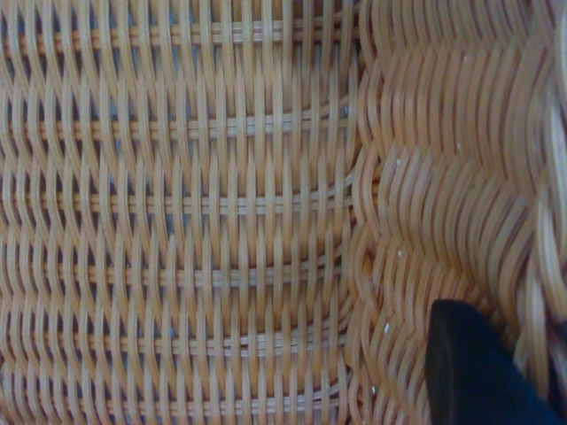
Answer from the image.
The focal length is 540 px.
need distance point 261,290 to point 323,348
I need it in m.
Around 0.028 metres, point to point.
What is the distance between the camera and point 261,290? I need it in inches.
Close to 6.5 inches.
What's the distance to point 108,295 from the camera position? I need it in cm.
Roughly 17.1 centimetres from the viewpoint.
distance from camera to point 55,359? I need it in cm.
Somewhere near 17.8 centimetres.
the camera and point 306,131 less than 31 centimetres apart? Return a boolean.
true
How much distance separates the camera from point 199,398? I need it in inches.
Around 7.1 inches.
